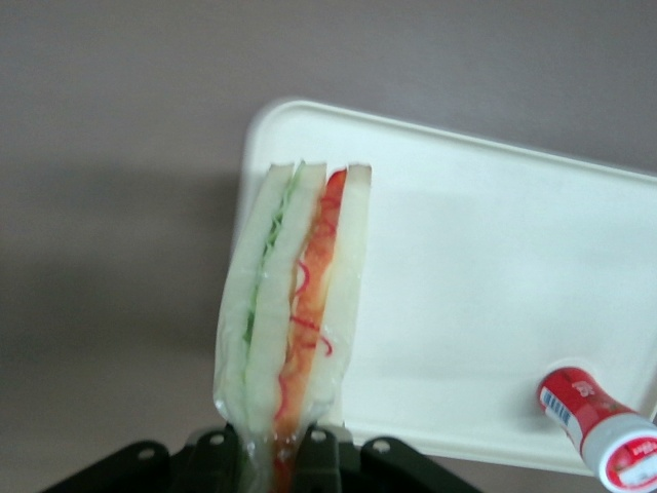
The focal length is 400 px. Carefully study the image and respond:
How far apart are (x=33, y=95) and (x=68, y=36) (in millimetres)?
49

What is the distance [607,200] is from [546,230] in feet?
0.169

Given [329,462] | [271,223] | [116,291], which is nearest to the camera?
[329,462]

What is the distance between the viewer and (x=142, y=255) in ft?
1.029

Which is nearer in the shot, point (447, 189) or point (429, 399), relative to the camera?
point (447, 189)

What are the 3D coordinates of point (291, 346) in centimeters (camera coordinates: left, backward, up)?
(1.4, -13.4, -3.2)

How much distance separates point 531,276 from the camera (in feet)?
1.070

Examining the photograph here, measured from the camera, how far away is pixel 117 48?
27.6 cm

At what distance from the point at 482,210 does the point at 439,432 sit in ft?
0.676

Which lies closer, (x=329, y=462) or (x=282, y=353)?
(x=329, y=462)

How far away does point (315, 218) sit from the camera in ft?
0.531

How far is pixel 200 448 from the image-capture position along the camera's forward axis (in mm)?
108

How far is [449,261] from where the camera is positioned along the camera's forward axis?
321 millimetres

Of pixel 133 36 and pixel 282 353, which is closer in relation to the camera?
pixel 282 353

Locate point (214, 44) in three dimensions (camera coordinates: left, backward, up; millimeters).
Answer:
(82, -276, 144)

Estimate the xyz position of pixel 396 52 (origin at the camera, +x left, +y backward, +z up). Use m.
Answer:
(-0.046, -0.281, 0.141)

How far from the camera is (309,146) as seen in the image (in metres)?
0.295

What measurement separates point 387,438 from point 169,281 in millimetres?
255

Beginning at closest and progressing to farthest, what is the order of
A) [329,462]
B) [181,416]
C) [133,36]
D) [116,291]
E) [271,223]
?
[329,462] < [271,223] < [133,36] < [116,291] < [181,416]

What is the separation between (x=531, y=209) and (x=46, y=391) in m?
0.433

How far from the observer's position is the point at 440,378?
0.348 meters

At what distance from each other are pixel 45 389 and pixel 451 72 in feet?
1.374

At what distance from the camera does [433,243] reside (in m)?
0.316
